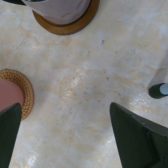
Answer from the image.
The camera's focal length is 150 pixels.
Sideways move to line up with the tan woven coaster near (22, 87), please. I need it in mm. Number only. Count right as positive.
-78
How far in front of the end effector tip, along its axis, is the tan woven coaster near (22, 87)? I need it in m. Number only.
0.087
